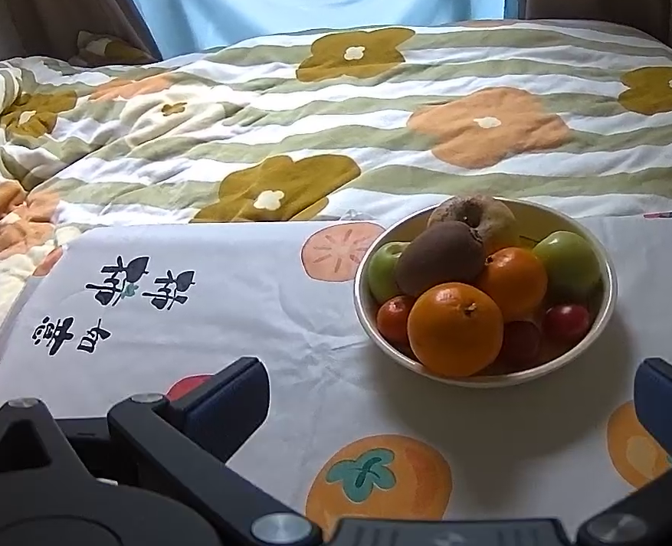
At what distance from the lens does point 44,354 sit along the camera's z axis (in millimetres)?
504

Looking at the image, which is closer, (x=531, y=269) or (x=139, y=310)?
(x=531, y=269)

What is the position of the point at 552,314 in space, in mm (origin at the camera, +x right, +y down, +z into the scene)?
(154, 31, 389)

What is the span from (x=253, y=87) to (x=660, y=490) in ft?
4.428

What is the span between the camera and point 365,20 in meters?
1.669

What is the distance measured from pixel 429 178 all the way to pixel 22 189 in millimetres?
915

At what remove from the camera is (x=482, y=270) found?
38.3 cm

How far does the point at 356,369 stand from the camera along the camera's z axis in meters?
0.429

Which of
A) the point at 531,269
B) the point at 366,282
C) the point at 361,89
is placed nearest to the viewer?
the point at 531,269

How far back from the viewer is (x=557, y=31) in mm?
1202

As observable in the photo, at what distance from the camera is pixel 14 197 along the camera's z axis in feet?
3.739

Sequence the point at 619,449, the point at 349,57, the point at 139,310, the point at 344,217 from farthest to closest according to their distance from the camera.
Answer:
the point at 349,57 > the point at 344,217 > the point at 139,310 > the point at 619,449

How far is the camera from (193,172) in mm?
1086

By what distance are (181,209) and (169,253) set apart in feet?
1.461

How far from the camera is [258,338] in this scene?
1.554 ft

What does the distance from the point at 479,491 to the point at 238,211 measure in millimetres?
711

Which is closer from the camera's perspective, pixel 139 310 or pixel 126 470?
pixel 126 470

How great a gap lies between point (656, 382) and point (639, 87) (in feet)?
3.677

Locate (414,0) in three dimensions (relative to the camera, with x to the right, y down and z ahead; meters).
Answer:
(0.220, -0.839, 1.609)

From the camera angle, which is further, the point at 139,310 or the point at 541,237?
the point at 139,310

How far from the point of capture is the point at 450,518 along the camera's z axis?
0.328m

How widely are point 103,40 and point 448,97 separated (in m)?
1.298

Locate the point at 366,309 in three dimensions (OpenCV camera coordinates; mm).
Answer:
(23, 27, 428)
